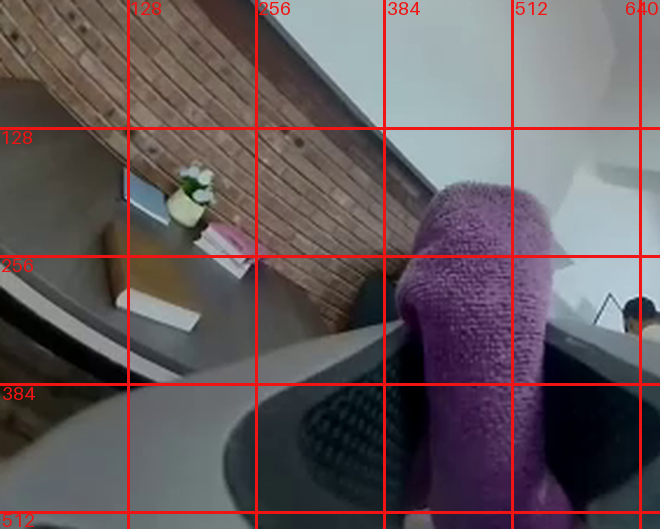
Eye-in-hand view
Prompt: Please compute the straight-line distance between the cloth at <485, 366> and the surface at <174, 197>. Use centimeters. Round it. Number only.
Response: 122

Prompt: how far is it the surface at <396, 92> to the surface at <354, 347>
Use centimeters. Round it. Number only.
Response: 131

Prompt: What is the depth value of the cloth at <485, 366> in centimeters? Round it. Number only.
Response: 9

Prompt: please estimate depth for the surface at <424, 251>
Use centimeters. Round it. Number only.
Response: 10

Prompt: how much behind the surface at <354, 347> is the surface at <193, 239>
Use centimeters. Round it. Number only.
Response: 103

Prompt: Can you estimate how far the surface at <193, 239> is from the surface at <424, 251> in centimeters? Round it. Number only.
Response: 112

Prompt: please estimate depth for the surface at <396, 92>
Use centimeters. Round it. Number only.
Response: 121

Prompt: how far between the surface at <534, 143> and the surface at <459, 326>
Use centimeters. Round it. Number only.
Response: 186

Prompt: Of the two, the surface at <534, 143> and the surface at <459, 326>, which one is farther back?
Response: surface at <534, 143>

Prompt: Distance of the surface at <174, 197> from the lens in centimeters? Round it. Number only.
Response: 116

